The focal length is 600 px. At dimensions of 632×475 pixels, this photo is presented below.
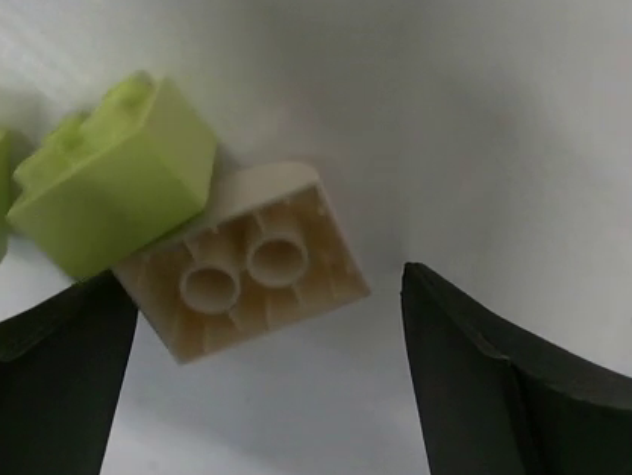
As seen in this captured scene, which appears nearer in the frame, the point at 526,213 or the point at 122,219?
the point at 122,219

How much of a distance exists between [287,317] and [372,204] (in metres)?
0.035

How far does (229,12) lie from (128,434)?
127 mm

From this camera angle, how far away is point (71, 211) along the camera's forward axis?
0.104 m

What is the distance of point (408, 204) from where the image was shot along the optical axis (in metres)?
0.145

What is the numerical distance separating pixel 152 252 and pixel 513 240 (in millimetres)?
91

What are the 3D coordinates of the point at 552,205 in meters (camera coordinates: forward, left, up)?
(0.149, -0.058, 0.008)

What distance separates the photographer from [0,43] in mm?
116

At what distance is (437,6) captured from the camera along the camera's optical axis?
0.121 m

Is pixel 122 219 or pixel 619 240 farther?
pixel 619 240

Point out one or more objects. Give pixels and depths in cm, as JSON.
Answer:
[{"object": "pale beige brick", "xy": [249, 266], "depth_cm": 12.1}, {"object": "yellow-green brick", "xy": [114, 178], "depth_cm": 10.2}]

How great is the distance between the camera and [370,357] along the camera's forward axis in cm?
17.0

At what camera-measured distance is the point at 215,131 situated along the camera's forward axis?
0.428 feet

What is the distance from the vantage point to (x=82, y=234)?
0.350 feet

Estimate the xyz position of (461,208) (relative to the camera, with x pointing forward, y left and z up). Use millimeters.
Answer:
(147, -36, 7)

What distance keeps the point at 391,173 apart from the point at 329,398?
7.4cm

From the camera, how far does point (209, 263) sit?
11.6 centimetres

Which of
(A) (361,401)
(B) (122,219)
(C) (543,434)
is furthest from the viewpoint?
(A) (361,401)
